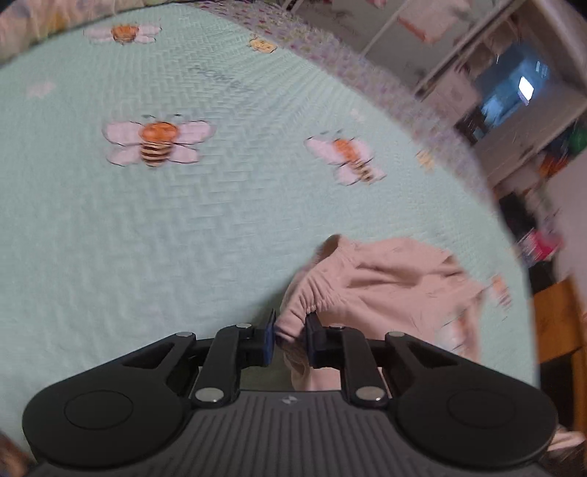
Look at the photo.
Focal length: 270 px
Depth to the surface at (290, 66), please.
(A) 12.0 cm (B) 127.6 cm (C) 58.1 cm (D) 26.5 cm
(C)
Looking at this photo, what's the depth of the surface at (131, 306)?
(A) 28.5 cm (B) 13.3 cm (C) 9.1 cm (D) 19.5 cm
(D)
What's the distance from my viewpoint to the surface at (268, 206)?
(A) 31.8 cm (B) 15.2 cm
(A)
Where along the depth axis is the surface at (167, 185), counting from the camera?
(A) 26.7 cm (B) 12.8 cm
(A)
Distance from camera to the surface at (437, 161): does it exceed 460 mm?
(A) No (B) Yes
(B)
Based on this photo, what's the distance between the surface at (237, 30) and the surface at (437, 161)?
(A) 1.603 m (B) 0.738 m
(B)
